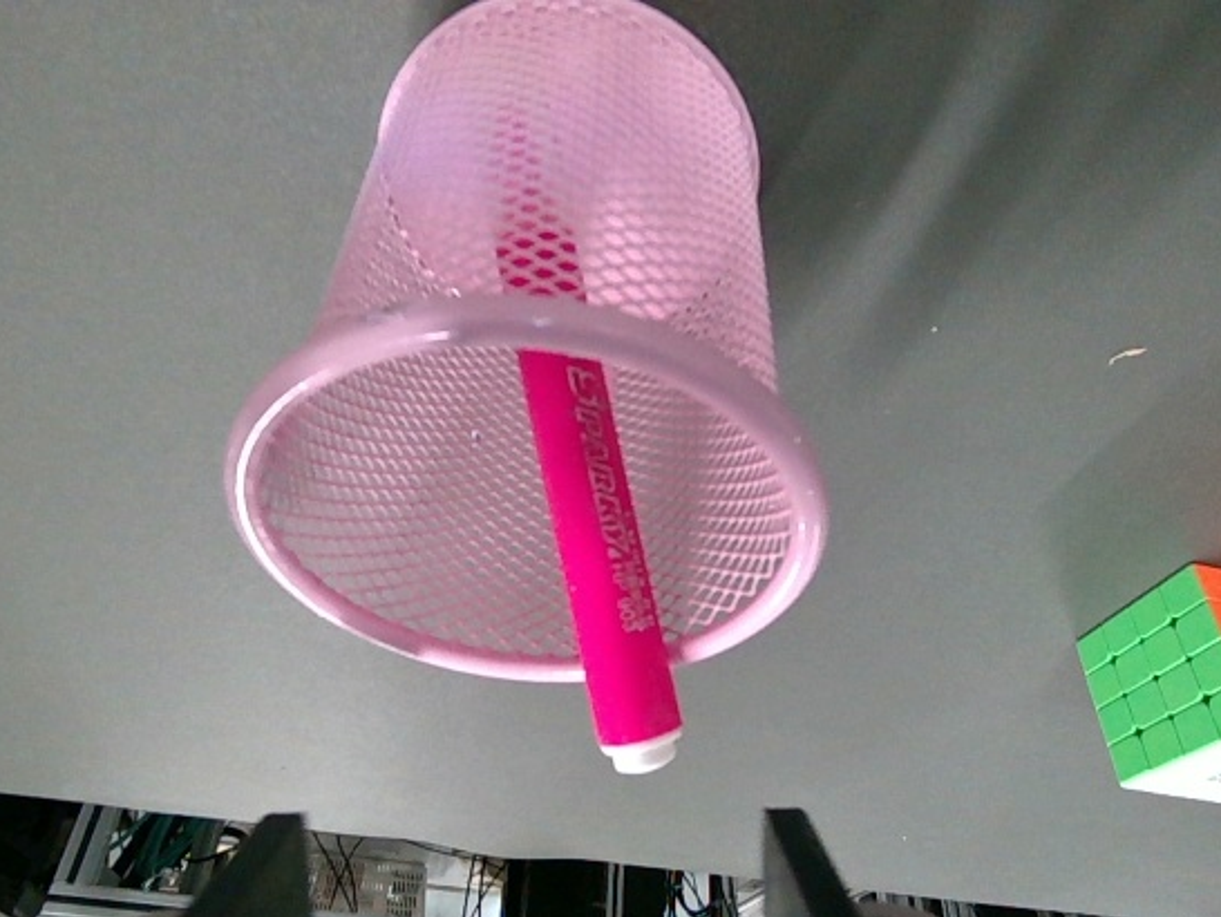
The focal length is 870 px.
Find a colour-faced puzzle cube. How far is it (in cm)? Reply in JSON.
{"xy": [1195, 669], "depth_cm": 28.4}
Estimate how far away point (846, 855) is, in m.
0.57
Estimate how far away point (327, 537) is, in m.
0.15
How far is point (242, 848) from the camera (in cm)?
13.7
